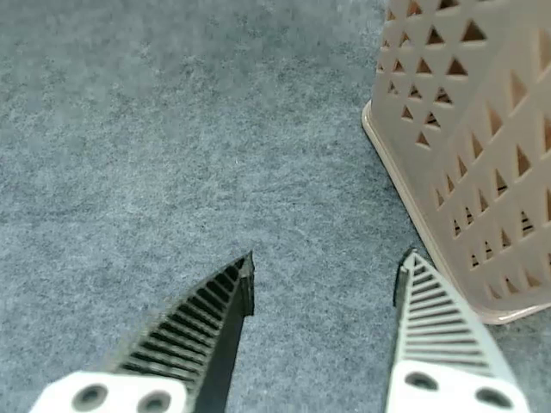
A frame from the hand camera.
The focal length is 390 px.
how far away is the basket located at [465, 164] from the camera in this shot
0.146m
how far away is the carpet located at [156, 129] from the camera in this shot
0.253m
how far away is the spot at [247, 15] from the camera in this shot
0.284m
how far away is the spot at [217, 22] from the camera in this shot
0.284m
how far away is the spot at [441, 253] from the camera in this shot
0.193m
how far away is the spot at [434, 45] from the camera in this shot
0.140m
